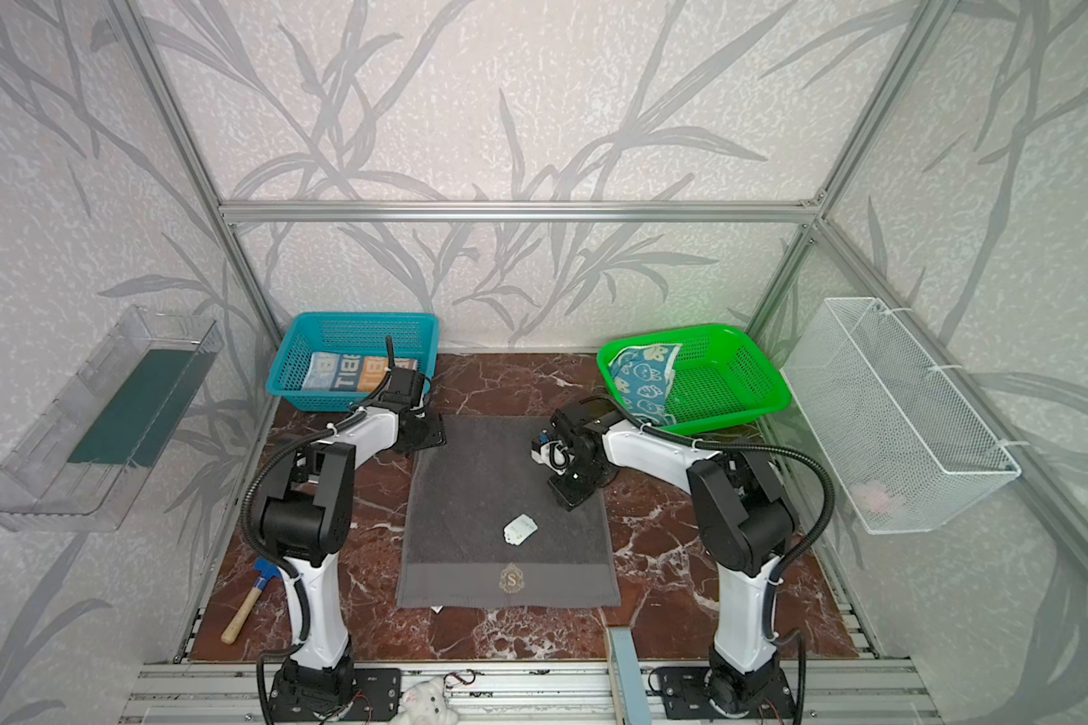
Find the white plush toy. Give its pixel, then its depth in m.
(425, 708), 0.707 m
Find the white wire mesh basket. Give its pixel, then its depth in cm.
(905, 443), 64.5 cm
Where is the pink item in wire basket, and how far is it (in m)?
(873, 496), 0.738 m
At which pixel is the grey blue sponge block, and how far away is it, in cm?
(634, 701), 69.8 cm
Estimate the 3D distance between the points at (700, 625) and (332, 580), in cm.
62.2
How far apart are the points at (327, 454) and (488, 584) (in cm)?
45.1
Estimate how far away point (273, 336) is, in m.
1.19
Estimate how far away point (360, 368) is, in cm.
118.0
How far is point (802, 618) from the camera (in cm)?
83.2
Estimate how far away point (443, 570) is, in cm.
87.4
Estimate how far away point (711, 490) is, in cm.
53.0
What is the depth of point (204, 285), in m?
0.95
